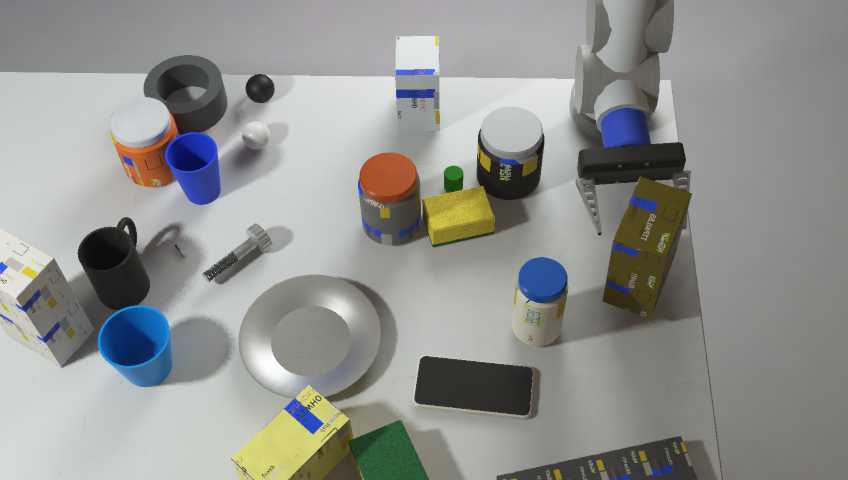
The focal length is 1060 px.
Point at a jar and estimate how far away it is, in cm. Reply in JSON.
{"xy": [144, 140], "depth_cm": 141.1}
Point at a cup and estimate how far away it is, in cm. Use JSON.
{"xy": [137, 345], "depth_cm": 134.2}
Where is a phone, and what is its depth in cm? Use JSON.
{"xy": [474, 387], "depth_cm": 130.2}
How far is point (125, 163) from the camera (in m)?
1.46
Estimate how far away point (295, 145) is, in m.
1.53
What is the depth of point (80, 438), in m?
1.28
